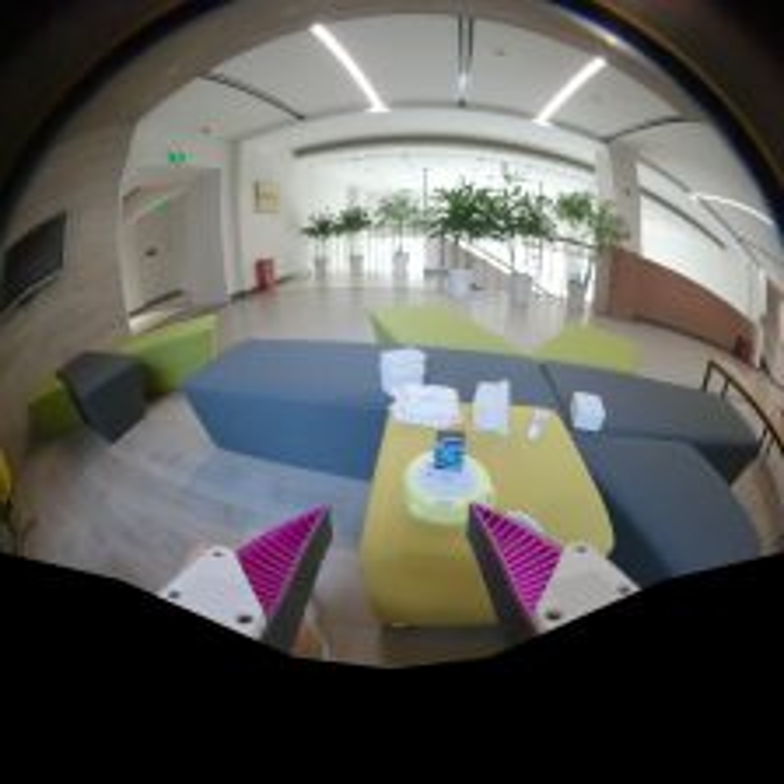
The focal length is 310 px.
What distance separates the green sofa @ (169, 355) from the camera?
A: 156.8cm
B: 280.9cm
A: 156.8cm
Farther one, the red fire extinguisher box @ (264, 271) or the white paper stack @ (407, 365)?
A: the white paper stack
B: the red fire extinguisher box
B: the red fire extinguisher box
